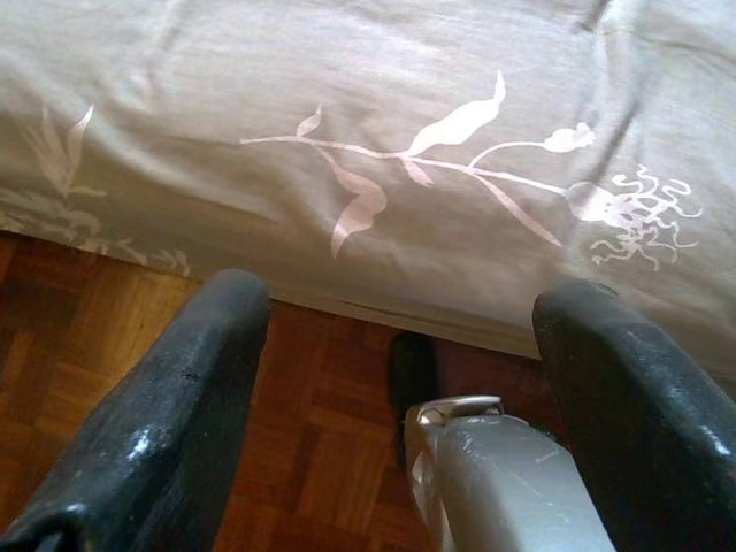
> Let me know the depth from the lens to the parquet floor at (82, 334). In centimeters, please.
72.6 cm
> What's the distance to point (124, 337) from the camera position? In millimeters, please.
717 mm
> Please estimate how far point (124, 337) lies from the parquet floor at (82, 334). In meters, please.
0.074 m
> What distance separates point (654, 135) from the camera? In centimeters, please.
23.7 cm
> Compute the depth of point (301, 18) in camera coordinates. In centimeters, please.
25.6 cm
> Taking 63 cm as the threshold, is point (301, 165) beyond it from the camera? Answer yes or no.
no
